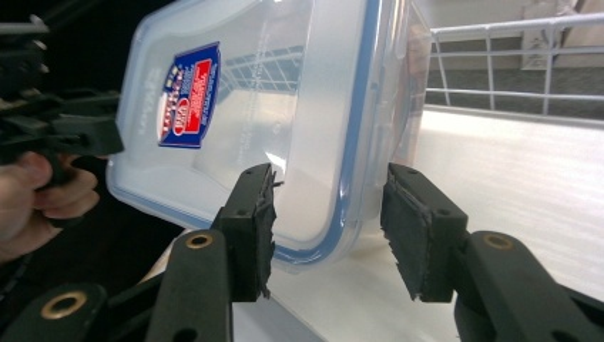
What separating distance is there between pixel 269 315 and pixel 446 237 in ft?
1.165

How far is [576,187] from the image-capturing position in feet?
1.042

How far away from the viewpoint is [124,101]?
262 mm

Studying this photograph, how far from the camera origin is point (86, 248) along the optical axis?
110.9cm

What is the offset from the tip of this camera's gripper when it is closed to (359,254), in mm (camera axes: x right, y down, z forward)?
(60, 92, 251)

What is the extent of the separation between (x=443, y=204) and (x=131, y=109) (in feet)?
0.867

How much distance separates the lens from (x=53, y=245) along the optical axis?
3.412 ft

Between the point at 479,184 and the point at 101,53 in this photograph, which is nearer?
the point at 479,184

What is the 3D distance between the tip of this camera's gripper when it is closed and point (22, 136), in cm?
22.9

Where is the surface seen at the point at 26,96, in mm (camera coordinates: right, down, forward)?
(-217, -59, 243)

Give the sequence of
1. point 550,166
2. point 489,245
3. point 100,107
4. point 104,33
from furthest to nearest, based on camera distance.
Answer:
point 104,33 → point 550,166 → point 100,107 → point 489,245

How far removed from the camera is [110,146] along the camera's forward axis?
19.5 cm

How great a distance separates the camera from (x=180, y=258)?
61 millimetres

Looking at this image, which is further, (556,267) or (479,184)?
(479,184)

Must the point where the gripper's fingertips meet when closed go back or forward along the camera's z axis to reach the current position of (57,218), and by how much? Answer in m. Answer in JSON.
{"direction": "forward", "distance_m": 0.164}

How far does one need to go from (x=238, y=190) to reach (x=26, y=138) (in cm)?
21.5

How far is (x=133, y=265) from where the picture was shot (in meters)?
1.228

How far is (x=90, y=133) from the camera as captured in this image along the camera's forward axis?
188 millimetres

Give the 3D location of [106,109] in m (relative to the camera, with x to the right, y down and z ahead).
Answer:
(-0.164, -0.052, 0.259)

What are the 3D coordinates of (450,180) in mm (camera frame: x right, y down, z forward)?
(188, 12, 387)

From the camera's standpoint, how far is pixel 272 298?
0.392 metres

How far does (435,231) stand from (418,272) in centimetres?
1.2

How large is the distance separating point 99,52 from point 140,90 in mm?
937

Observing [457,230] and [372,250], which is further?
[372,250]

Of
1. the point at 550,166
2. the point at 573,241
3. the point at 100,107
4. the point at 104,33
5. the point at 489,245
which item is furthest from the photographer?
the point at 104,33

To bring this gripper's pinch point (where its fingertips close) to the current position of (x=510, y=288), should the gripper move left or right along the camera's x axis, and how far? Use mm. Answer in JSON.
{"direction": "right", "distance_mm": 28}

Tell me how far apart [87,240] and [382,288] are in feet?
3.841
